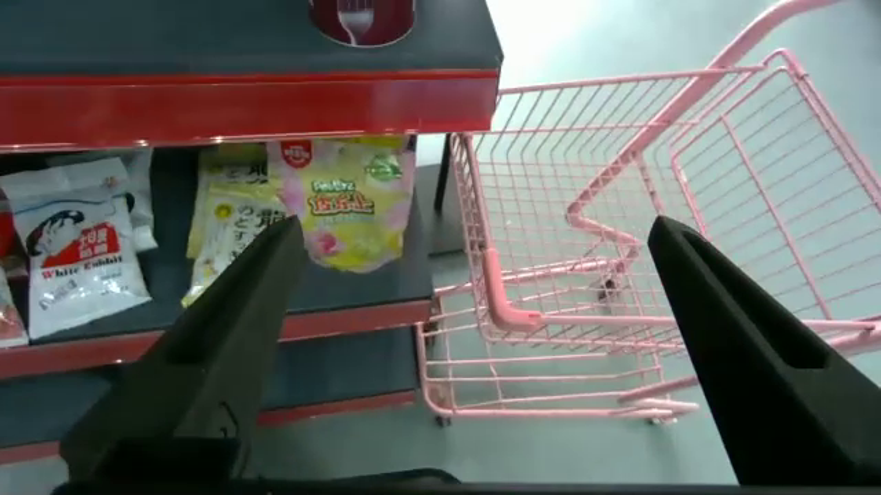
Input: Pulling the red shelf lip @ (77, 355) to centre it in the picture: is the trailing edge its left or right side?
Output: left
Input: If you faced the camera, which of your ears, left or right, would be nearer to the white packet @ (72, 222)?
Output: right
